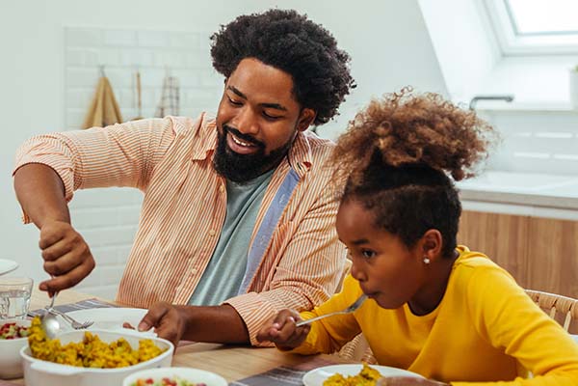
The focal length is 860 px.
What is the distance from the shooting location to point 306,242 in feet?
5.90

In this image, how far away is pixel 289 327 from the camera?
1.48 meters

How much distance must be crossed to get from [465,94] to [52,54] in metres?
1.83

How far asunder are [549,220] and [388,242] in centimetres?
173

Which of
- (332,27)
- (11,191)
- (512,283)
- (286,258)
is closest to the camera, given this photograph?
(512,283)

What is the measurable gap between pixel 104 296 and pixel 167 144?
1543mm

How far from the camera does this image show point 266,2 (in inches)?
153

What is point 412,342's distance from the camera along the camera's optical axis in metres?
1.50

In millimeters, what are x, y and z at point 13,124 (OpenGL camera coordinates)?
(-983, 243, -3057)

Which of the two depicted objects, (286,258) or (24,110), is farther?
(24,110)

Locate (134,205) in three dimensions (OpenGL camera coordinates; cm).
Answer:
(-62, -5, -342)

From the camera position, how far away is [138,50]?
3.38 m

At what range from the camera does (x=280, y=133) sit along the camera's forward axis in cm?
189

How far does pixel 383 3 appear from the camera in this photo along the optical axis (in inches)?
150

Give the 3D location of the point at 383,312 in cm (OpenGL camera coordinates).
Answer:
(17, -22, -156)

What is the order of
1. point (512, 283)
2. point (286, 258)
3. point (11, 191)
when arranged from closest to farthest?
point (512, 283), point (286, 258), point (11, 191)

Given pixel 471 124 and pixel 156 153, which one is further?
pixel 156 153

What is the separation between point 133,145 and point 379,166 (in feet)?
2.40

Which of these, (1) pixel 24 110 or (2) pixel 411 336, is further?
(1) pixel 24 110

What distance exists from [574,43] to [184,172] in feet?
7.66

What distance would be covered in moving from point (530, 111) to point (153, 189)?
7.00 feet

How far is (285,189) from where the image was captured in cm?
190

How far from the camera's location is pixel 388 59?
3859 mm
